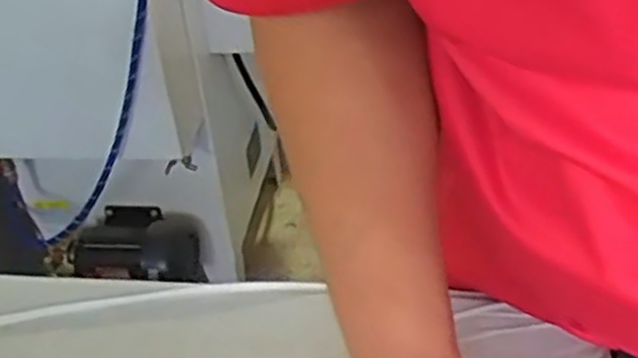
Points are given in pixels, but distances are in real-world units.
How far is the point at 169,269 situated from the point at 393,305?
108.1cm

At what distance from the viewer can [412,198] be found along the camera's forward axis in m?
0.39

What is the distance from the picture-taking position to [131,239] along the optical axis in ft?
4.55

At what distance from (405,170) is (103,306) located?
0.789 ft

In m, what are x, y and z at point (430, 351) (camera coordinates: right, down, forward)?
(0.047, 0.073, 0.347)

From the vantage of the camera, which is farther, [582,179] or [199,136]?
[199,136]

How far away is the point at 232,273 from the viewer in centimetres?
144.9

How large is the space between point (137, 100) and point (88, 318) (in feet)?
2.21

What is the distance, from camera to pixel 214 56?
1327mm

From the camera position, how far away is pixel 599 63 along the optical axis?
0.29m

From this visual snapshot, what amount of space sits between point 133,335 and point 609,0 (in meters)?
0.36

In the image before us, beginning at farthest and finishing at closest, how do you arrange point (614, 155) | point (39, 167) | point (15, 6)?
point (39, 167)
point (15, 6)
point (614, 155)

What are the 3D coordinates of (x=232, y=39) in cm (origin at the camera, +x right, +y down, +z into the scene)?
(-14.3, -23.1, 135.5)

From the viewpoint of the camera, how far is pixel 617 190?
325 millimetres

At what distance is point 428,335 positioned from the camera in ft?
1.15

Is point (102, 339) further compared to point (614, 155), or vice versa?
point (102, 339)

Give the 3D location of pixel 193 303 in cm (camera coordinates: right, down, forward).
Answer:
(-7.9, 7.9, 52.7)

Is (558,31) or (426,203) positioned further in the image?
(426,203)

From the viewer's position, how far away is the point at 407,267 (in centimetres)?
36.5

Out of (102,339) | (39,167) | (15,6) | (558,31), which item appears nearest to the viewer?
(558,31)

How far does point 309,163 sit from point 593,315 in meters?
0.16

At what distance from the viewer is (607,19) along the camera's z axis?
26.5 centimetres

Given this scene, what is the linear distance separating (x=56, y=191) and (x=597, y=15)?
122.7 centimetres
